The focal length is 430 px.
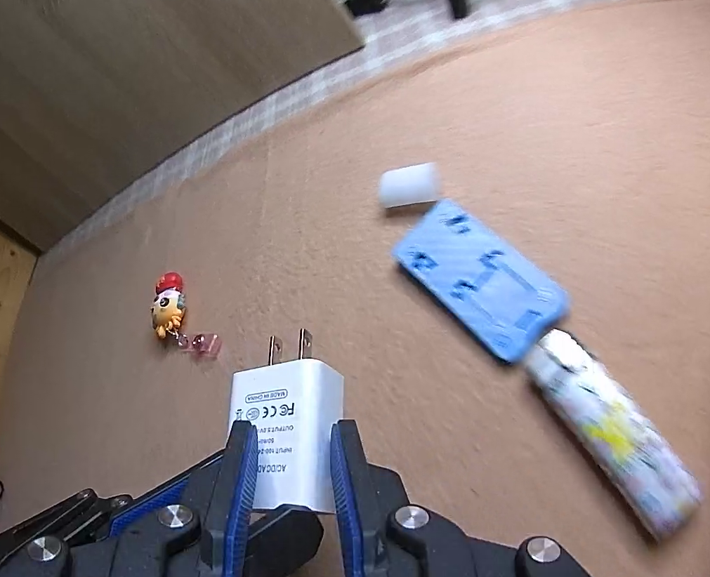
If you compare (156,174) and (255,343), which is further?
(156,174)

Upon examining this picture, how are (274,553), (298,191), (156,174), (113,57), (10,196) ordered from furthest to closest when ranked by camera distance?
(10,196)
(156,174)
(113,57)
(298,191)
(274,553)

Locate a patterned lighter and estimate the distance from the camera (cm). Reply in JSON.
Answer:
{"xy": [613, 439], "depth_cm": 12.0}

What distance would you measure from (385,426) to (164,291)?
180mm

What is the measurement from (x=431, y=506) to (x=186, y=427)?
6.08 inches

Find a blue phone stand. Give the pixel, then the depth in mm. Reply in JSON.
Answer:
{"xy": [484, 288], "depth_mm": 173}

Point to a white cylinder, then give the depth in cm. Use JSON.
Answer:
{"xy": [406, 186], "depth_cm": 21.1}

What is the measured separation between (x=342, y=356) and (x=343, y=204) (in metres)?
0.09

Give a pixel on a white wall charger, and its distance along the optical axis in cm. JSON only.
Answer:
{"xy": [282, 418], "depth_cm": 12.2}

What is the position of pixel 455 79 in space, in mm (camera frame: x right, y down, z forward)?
(65, -128, 239)

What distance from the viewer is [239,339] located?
0.24 m

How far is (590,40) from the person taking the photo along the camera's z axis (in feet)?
0.65

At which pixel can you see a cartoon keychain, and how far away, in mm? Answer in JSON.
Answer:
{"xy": [170, 308], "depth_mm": 264}

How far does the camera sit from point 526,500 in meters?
0.14

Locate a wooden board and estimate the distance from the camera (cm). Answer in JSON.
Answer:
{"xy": [94, 19], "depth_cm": 27.3}

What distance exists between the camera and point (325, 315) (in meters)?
0.22

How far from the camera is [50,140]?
0.38 metres

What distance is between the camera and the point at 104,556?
0.197 ft

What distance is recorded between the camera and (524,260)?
0.554 feet

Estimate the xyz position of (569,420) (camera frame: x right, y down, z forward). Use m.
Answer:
(0.077, 0.044, 0.134)

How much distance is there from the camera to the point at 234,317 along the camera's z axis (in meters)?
0.25

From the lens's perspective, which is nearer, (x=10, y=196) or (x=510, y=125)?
(x=510, y=125)

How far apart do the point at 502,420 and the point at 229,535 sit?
4.54 inches
